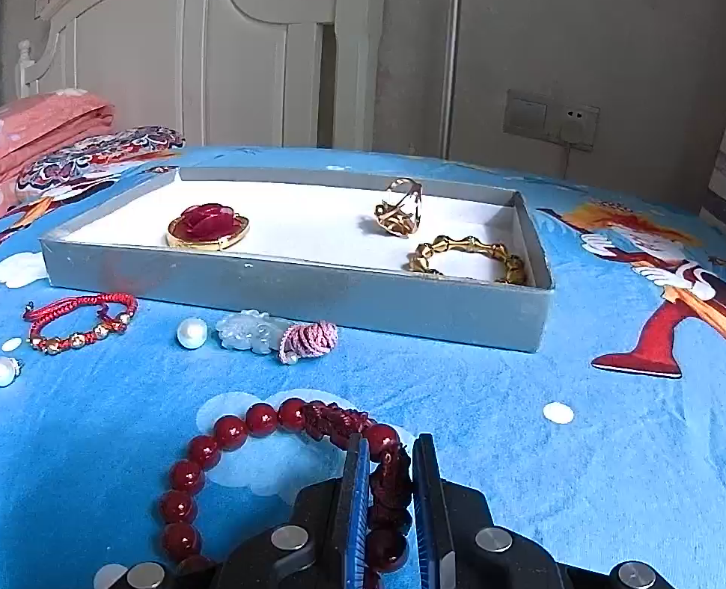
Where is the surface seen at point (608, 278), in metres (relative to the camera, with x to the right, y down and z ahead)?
(0.166, -0.014, 0.283)

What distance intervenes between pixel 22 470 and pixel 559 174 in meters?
0.89

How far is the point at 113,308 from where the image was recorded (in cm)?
22.8

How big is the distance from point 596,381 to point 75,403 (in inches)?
8.89

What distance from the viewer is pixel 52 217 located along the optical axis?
382 mm

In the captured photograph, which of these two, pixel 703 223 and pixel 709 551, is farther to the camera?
pixel 703 223

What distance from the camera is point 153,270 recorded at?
0.22m

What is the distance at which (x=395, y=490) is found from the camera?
0.340ft

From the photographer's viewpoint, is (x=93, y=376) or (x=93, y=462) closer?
(x=93, y=462)

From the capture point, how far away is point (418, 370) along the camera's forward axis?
0.19m

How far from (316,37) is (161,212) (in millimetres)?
691

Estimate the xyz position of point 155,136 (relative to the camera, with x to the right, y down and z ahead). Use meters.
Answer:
(-0.420, -0.326, 0.831)

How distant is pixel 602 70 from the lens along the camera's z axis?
69.1 cm

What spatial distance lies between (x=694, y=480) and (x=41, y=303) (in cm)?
34.4

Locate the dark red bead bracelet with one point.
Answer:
[236,435]

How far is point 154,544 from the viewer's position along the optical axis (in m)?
0.11

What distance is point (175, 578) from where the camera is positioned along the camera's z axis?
60 millimetres

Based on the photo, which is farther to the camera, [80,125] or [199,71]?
[80,125]
